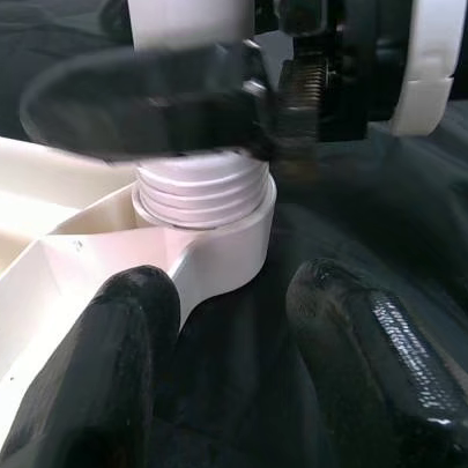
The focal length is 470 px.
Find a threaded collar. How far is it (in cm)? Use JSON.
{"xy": [203, 194], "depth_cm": 15.4}
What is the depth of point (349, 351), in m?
0.069
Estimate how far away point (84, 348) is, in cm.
6.6
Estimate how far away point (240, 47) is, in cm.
10.4
